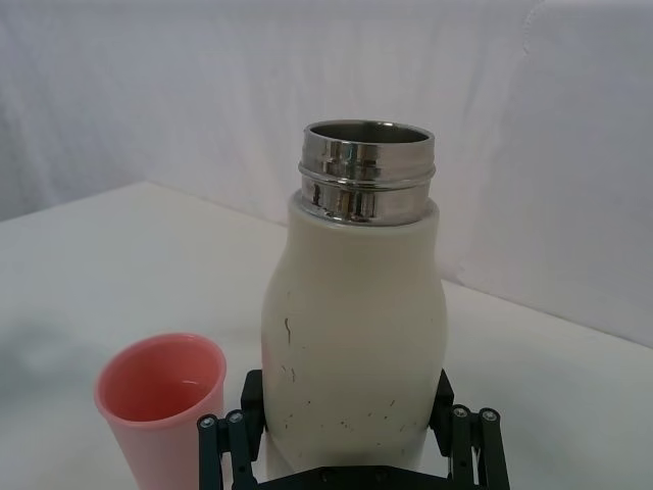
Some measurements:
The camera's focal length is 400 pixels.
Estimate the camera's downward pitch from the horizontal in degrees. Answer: 27
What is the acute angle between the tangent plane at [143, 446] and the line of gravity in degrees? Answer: 7
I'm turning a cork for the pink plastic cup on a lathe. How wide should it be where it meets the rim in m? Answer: 0.062
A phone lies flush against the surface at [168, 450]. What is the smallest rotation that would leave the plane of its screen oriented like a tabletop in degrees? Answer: 83
